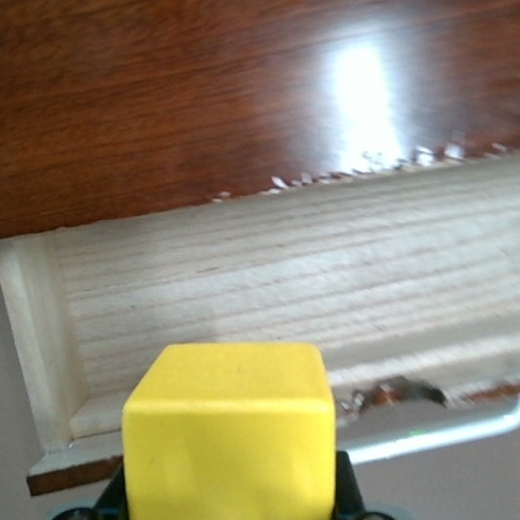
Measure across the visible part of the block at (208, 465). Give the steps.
Actual span ≈ 5.0 cm
Edges: (124, 467), (336, 464)
Span in pixels = √((336 - 124)² + (467 - 464)²) = 212 px
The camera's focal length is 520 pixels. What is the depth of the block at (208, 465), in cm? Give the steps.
Distance = focal length × actual span / span in pixels = 520 × 5.0 / 212 = 12.3 cm
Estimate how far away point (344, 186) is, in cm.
28.0
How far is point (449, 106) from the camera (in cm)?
19.4
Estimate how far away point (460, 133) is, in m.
0.195
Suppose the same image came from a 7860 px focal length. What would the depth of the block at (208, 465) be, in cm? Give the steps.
Distance = focal length × actual span / span in pixels = 7860 × 5.0 / 212 = 185.4 cm
